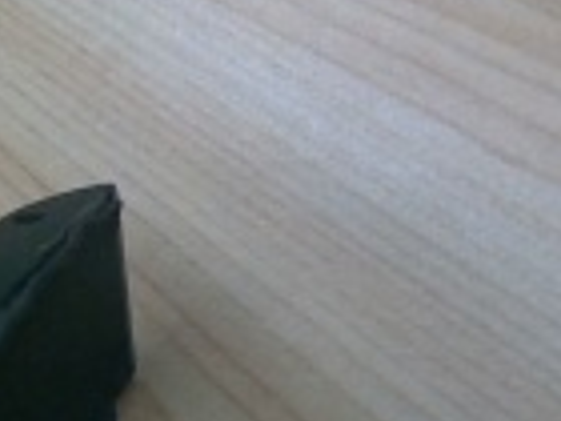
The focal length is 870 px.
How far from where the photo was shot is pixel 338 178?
0.12 meters

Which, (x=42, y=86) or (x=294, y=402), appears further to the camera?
(x=42, y=86)

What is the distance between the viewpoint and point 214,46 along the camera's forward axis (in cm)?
12.6

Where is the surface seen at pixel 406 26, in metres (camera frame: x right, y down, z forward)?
(0.019, -0.027, 0.124)

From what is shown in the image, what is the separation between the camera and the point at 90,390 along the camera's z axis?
0.267 ft

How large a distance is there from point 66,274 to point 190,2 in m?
0.07

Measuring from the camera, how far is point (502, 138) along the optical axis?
0.12 meters

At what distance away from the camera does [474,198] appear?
0.365 feet

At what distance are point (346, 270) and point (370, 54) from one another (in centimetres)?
3.3

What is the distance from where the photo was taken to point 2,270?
73 millimetres

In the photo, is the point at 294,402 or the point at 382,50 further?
the point at 382,50

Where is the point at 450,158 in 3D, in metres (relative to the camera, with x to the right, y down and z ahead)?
(0.023, -0.007, 0.114)

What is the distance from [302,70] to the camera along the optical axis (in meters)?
0.12

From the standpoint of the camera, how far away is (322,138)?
117 millimetres

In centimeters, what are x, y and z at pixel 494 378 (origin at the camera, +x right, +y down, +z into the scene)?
(2.5, 2.0, 10.1)

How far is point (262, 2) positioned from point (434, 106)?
0.101 ft

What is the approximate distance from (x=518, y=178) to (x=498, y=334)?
0.071 ft

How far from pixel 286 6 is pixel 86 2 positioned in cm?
3.0

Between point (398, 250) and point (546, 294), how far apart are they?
0.063 feet

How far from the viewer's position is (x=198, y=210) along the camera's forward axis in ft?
0.38
